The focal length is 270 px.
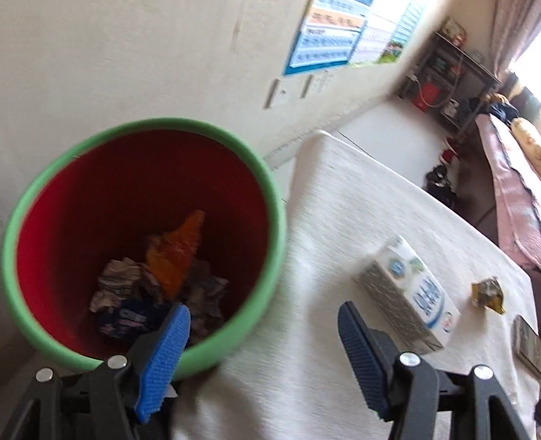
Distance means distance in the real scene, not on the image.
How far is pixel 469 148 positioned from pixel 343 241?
186.9 cm

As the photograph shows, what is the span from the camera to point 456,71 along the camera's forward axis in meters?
1.729

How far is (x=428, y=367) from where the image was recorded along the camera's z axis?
64 millimetres

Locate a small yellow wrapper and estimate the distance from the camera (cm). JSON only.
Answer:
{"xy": [488, 294], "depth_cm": 25.9}

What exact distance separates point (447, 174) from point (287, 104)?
1223 mm

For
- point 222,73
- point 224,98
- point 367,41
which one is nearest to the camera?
point 222,73

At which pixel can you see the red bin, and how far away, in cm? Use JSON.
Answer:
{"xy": [46, 207], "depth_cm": 20.0}

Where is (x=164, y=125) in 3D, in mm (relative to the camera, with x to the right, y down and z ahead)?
(-108, -99, 253)

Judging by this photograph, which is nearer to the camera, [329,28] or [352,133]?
[329,28]

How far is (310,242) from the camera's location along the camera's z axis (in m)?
0.256

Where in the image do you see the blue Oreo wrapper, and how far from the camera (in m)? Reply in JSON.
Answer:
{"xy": [130, 318], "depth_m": 0.287}

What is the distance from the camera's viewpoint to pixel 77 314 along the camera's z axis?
0.247m

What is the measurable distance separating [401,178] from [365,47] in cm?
76.6

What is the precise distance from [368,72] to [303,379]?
1285 millimetres

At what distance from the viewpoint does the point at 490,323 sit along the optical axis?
26.9 cm

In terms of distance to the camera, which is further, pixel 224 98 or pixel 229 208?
pixel 224 98

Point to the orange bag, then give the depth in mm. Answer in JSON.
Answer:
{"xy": [174, 256], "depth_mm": 315}

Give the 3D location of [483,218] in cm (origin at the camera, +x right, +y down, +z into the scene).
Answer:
(77.4, -2.0, 76.9)

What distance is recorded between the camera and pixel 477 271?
12.57 inches

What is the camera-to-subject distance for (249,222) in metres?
0.258

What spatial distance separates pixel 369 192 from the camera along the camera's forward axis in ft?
1.088
